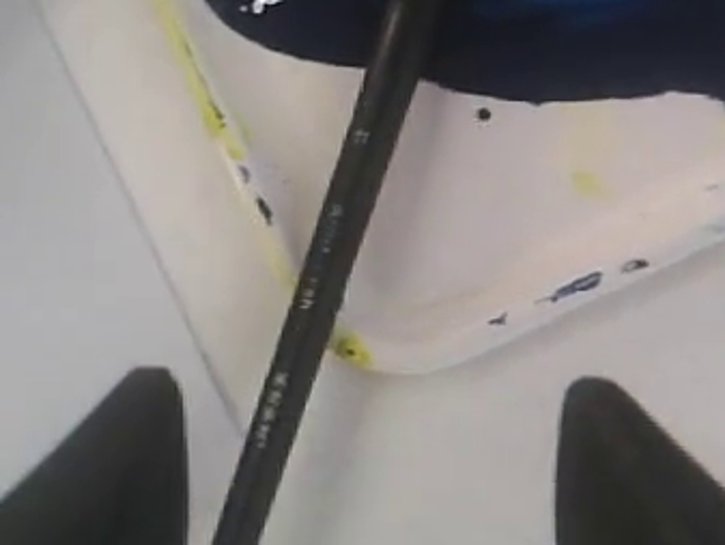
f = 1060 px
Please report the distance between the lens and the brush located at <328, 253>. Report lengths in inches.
10.5

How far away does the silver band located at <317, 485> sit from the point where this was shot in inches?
not visible

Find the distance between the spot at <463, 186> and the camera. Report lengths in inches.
10.7

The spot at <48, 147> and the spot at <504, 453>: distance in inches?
5.8

